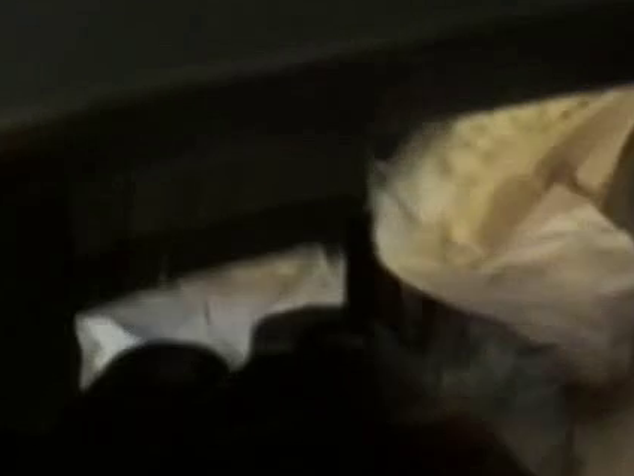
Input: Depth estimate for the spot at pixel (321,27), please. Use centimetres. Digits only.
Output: 9.3
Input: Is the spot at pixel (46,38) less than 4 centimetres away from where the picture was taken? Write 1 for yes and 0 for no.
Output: 0
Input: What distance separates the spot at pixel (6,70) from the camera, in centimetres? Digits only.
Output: 10.3
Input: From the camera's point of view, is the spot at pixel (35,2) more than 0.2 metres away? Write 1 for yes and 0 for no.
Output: 0
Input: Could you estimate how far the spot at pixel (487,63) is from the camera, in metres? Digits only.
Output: 0.093
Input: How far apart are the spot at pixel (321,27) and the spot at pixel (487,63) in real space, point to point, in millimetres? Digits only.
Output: 15
